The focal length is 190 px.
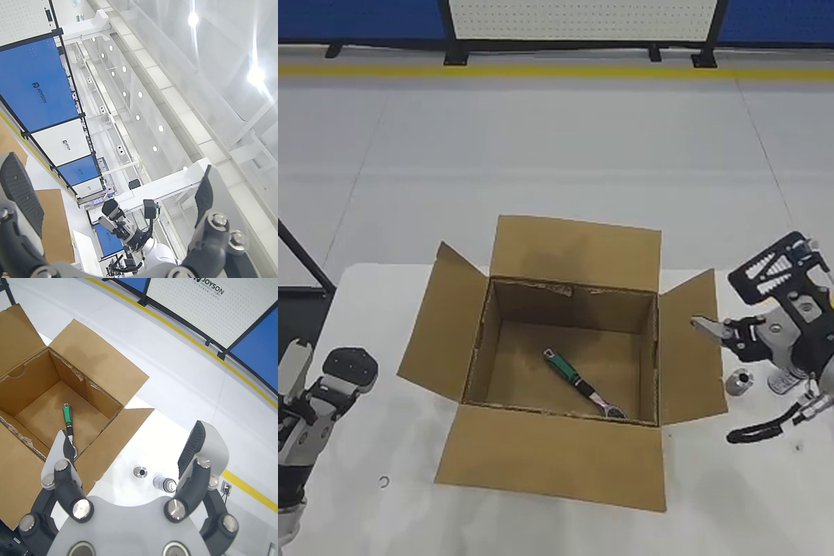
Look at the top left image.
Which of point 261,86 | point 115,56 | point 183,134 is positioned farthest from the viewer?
point 115,56

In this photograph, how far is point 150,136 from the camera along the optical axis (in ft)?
26.980

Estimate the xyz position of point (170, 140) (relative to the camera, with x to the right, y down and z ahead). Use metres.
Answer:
(1.191, 0.062, 7.271)

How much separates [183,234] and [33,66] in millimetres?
7416

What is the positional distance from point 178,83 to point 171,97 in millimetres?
610

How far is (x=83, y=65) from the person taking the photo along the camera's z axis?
8307mm

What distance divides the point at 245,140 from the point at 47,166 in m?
4.912

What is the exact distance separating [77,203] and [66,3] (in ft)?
27.412

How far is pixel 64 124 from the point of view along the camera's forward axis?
3.313 m

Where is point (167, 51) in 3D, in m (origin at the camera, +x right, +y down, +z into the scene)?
(0.928, -2.943, 6.655)

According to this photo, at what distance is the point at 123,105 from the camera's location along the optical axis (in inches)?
336.62

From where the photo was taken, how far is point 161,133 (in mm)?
7599

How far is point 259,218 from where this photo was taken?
183.66 inches

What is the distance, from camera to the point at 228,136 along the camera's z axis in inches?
217.36

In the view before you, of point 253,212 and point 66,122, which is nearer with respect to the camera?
point 66,122

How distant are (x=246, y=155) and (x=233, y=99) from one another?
146.7 cm

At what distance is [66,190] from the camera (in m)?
5.157

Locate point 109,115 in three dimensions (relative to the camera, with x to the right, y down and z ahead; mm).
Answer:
(-1215, -989, 7830)

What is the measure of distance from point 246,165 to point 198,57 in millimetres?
3309

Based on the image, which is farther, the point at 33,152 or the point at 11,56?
the point at 33,152

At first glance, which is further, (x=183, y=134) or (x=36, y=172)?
(x=183, y=134)

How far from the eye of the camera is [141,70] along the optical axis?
770.8cm

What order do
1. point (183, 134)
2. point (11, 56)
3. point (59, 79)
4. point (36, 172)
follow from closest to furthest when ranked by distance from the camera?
point (11, 56), point (59, 79), point (36, 172), point (183, 134)
